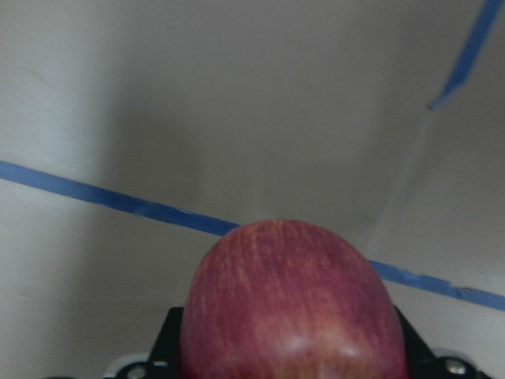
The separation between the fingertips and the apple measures 5.1cm.
